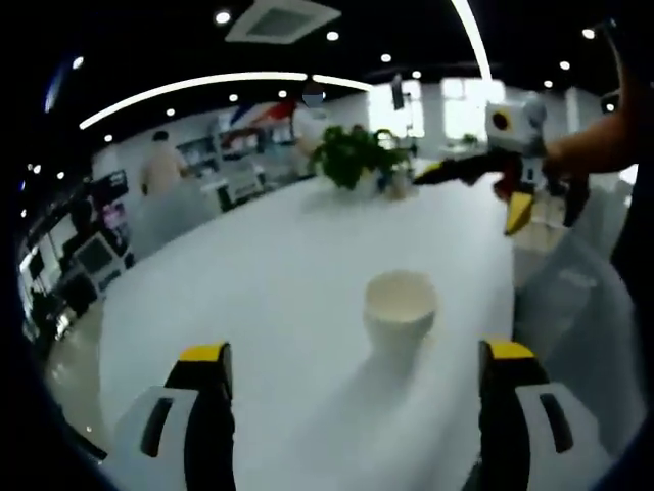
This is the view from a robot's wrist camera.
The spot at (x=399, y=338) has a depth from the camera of 18 centimetres.
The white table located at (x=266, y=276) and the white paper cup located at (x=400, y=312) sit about 35 centimetres from each other.
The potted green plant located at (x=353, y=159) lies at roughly 71 centimetres from the camera.
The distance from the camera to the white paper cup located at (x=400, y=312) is 18 centimetres.
